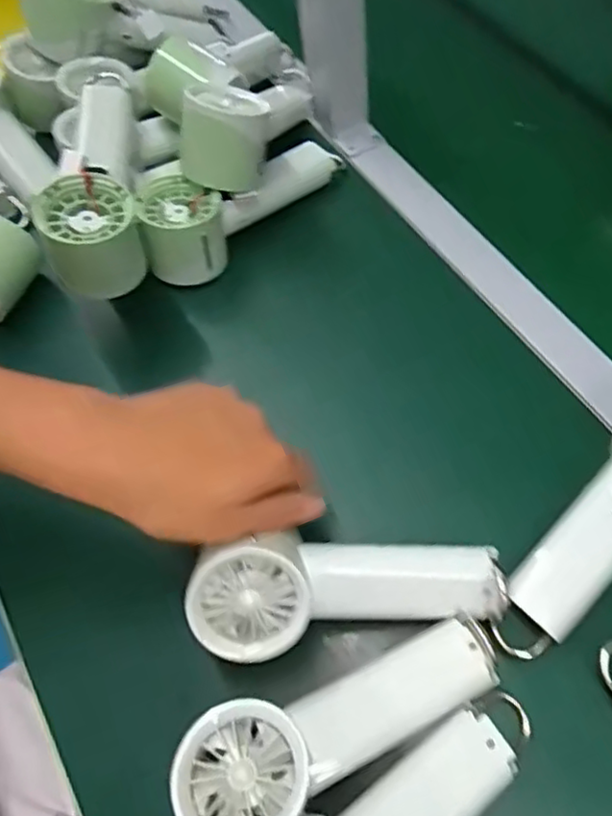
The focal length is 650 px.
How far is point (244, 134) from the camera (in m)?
0.504
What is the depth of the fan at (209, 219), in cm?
53.0
